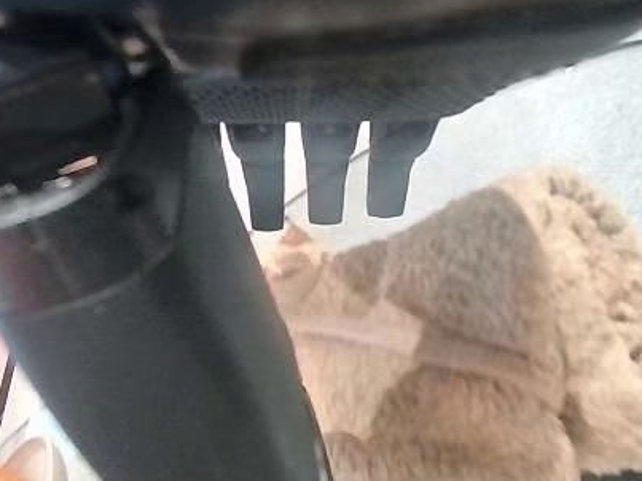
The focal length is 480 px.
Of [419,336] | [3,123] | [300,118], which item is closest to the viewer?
[3,123]

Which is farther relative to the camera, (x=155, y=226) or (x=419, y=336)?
(x=419, y=336)

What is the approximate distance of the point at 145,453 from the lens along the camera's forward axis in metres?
0.067

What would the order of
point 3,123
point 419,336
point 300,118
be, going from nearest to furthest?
point 3,123, point 300,118, point 419,336

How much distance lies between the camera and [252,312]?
7.0 cm

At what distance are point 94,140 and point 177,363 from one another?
0.098 feet

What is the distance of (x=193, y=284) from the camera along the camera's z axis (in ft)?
0.196

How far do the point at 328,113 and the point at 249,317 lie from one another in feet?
0.109

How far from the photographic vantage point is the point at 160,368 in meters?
0.061

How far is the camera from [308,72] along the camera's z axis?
60 millimetres

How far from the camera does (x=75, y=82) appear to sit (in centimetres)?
5.0

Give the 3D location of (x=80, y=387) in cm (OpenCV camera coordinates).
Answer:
(-3.1, 1.9, 6.0)

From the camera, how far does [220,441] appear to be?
0.070m

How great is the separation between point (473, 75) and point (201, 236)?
0.040 metres

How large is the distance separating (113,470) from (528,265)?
0.340 feet

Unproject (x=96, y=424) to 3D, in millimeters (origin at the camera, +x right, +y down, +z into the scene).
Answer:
(-31, 25, 63)

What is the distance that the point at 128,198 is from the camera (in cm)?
5.1

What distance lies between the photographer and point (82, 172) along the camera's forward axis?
0.166ft

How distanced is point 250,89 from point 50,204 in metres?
0.029

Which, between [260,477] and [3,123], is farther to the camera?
[260,477]

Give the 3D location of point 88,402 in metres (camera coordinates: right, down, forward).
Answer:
(-0.031, 0.022, 0.061)

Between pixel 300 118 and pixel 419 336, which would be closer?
pixel 300 118
